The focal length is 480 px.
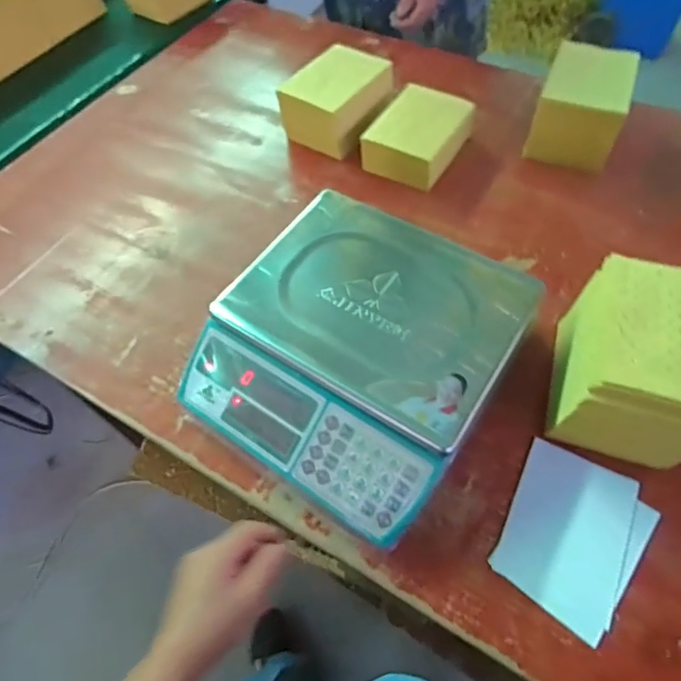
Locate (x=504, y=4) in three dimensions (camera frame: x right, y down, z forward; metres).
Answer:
(0.803, -1.645, 2.353)

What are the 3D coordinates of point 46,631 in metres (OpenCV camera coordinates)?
(-0.706, 0.700, 1.156)

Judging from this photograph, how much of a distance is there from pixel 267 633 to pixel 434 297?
3.281 ft

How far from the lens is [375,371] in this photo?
0.474 m

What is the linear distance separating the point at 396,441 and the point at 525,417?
172 mm

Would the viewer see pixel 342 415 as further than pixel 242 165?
No

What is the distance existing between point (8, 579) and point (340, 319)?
4.246 ft

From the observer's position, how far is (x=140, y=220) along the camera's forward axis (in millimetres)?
743

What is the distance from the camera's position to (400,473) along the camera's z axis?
0.454 meters

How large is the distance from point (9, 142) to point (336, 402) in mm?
817

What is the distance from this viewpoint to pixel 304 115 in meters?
0.746

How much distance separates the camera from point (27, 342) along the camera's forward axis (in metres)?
0.634

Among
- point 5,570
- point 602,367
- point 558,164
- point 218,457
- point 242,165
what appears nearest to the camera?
point 602,367

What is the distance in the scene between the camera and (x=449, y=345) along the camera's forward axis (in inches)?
19.05

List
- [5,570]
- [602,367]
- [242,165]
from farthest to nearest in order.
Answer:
[5,570] > [242,165] > [602,367]

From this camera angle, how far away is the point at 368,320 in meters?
0.507

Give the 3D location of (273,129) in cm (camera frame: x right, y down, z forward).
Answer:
(-11.7, -37.1, 84.7)

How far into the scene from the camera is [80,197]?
797mm

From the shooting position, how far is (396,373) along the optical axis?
18.55 inches

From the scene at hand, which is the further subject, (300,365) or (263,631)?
(263,631)

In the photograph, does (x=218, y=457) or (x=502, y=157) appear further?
(x=502, y=157)

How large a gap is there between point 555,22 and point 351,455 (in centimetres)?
265.2

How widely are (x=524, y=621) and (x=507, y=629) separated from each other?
1.8 centimetres
